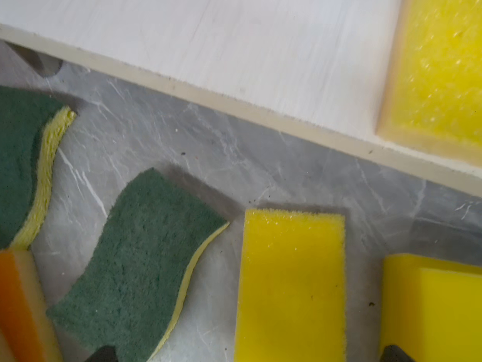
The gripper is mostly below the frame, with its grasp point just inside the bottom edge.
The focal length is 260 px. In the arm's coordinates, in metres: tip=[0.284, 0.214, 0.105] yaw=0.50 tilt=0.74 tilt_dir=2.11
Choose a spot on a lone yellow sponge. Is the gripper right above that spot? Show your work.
Lone yellow sponge: at (289, 312)
Spot straight below the gripper: (253, 330)
Offset right in the image ≈ 0.023 m
Offset up in the image ≈ 0.010 m
Image right, in the arm's axes = (cos(yaw), sin(yaw)) = (cos(0.50), sin(0.50)) = (0.878, 0.479)
Image up, in the arm's axes = (-sin(yaw), cos(yaw)) = (-0.479, 0.878)
Move = offset right × image right + offset up × image up = 0.023 × (0.878, 0.479) + 0.010 × (-0.479, 0.878) = (0.015, 0.020) m
Goal = tip + move = (0.284, 0.214) + (0.015, 0.020) = (0.299, 0.234) m
Length of the move = √(0.015² + 0.020²) = 0.025 m
Lined up (within 0.02 m)? 0.025 ≥ 0.02, so no
